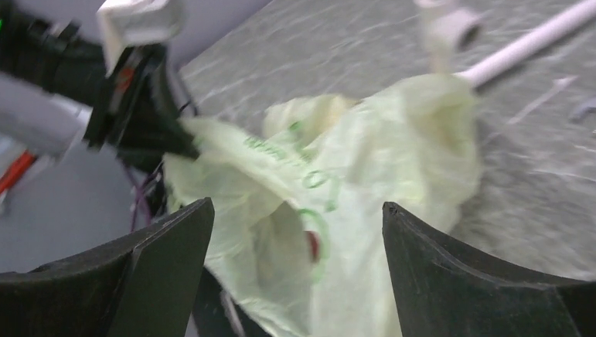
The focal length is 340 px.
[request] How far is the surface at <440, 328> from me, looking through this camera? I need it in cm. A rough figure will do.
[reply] 8 cm.
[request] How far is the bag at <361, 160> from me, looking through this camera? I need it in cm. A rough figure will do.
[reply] 24 cm.
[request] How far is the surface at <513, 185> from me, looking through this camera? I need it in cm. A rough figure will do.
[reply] 36 cm.
